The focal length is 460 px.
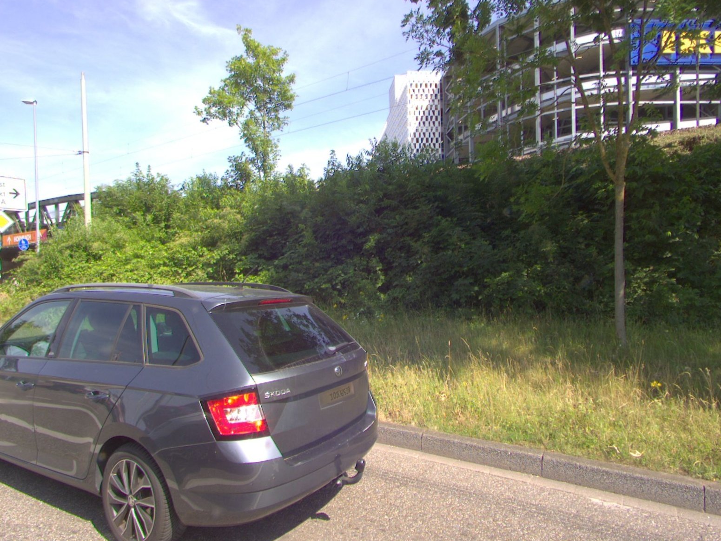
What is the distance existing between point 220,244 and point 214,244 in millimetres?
535

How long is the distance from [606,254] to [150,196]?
19.5 meters

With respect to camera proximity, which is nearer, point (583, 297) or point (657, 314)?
point (657, 314)

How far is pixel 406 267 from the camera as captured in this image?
36.9 ft

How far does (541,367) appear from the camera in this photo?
6270mm

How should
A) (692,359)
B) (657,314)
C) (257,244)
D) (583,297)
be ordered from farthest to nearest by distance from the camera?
(257,244), (583,297), (657,314), (692,359)

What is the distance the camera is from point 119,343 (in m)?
3.28

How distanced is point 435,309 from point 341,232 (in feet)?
9.64

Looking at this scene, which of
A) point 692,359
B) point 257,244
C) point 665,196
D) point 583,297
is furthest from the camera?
point 257,244

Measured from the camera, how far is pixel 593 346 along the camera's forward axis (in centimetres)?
764

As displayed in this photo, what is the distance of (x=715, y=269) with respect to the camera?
1033 cm

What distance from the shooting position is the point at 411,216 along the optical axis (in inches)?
470

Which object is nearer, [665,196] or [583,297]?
[583,297]

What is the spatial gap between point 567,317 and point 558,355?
2525 mm

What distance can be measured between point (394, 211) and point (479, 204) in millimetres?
2601

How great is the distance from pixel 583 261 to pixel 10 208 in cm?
1418

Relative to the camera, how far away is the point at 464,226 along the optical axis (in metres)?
11.3

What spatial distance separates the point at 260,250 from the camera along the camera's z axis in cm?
1347

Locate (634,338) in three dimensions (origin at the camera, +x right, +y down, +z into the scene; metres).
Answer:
(4.69, 1.13, 8.09)

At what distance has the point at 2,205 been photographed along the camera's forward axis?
11.2 meters

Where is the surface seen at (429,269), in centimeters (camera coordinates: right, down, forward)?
(155, -2, 1041)

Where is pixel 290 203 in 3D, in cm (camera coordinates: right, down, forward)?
(-196, -180, 1272)

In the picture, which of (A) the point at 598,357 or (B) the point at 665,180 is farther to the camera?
(B) the point at 665,180
